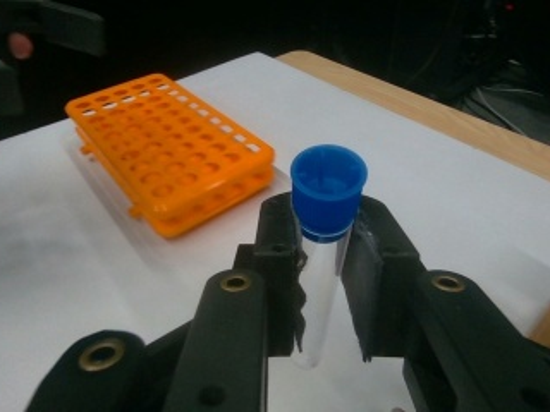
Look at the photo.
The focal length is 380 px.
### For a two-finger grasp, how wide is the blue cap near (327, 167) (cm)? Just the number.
1.2

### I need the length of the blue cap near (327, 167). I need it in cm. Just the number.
1.9

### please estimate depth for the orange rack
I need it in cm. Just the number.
33.3

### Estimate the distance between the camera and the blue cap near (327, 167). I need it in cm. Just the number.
7.1

